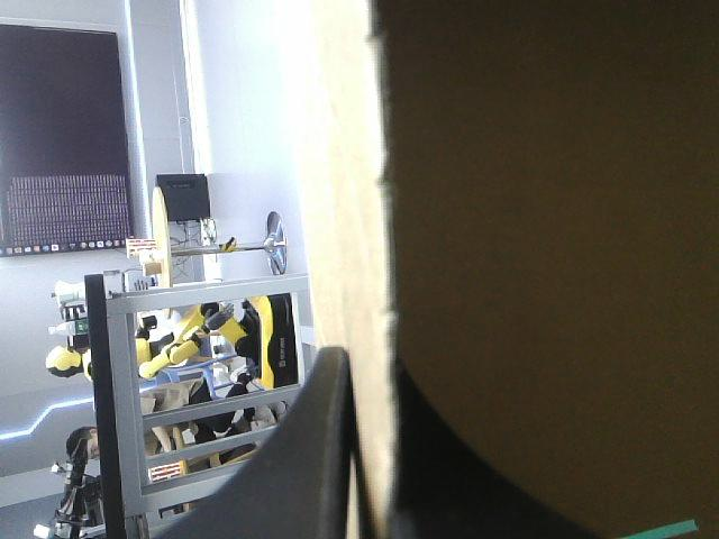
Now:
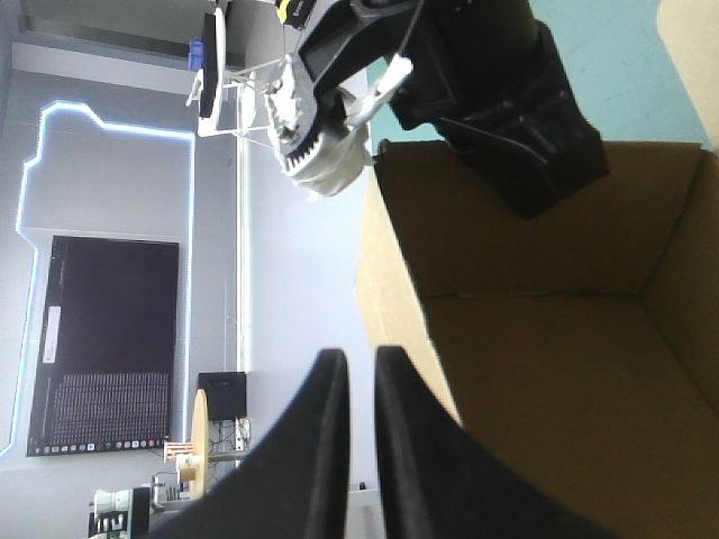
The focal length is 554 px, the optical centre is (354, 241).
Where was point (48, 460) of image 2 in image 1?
[14, 261]
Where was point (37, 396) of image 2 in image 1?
out of view
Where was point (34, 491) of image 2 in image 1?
[2, 290]
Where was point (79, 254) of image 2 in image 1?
[5, 45]
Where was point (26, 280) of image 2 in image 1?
out of view
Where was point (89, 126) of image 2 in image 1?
out of view
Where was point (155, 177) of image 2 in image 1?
out of view
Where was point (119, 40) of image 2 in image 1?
out of view
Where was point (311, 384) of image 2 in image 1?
on the gripper
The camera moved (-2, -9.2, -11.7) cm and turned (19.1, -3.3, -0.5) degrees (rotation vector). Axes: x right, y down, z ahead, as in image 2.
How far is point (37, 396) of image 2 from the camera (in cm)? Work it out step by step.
In image 1: out of view, so can't triangulate
Depth by eye ≈ 296.9 cm
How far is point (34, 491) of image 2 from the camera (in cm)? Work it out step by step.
In image 1: (2, 290)
Lens distortion: small
Without the rotation = (2, 290) rotated by (-19.1, 3.3, 0.5) degrees = (16, 481)
Disparity in x = 16 − 34 = -18 px
Pixels from centre = 16 − 354 = -338 px
Depth = (focal length × move right − pixels from centre × move ahead) / disparity = (554 × (-2) − (-338) × (-11.7)) / (-18) = (-1108 − 3954.6) / (-18) = -5062.6 / (-18) = 281.3 cm
